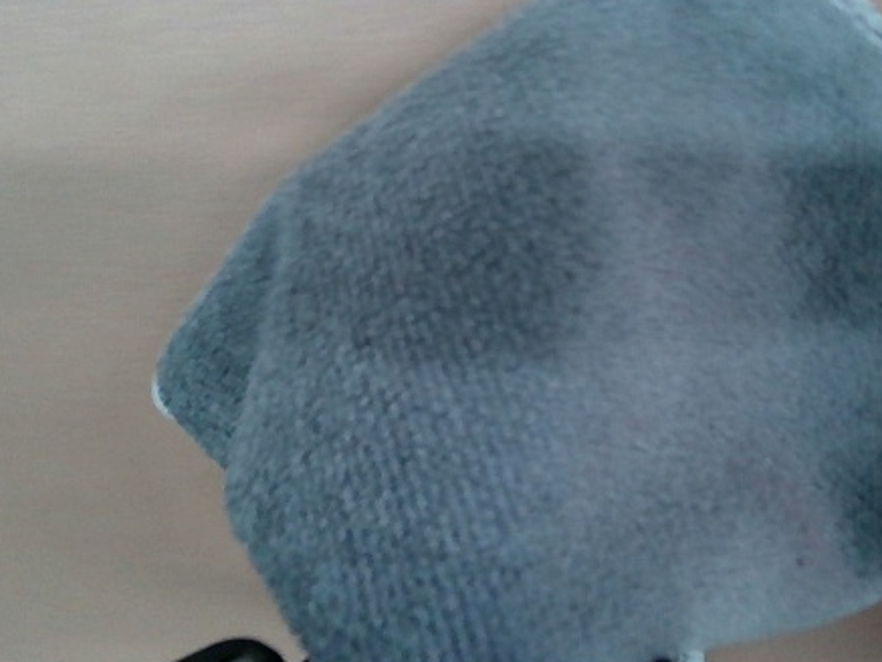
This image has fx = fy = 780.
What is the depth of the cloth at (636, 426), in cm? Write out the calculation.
Real size ≈ 10.7 cm
Endpoints: (467, 49), (733, 642)
Apparent size = √((733 - 467)² + (642 - 49)²) = 650 px
Distance from the camera = focal length × real size / apparent size = 780 × 10.7 / 650 = 12.8 cm
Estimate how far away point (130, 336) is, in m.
0.16
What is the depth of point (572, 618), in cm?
9.5
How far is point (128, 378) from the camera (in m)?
0.16
